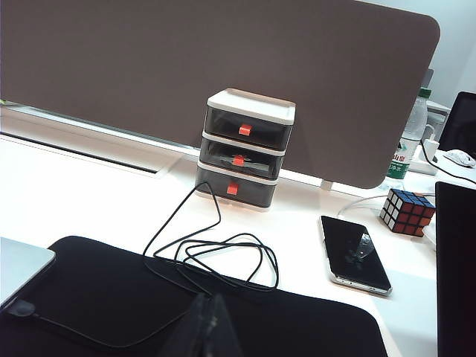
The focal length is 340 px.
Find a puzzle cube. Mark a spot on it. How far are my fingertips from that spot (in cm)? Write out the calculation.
Where the fingertips would meet: at (210, 309), depth ~ 9.6 cm
Puzzle cube: at (405, 210), depth ~ 55.8 cm
Ahead = object depth - fingertip depth = 55.8 - 9.6 = 46.2 cm
Right of the fingertips ~ 27.7 cm
Down from the fingertips ~ 1.8 cm
Straight-line distance = sqrt(ahead**2 + right**2 + down**2) = sqrt(46.2**2 + 27.7**2 + 1.8**2) = 53.9 cm
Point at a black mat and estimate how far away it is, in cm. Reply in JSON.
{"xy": [111, 290], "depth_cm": 32.3}
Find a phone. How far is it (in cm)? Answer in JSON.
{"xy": [356, 255], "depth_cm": 46.1}
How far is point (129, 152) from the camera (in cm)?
66.0
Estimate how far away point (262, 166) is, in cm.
51.8
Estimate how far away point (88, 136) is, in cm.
69.5
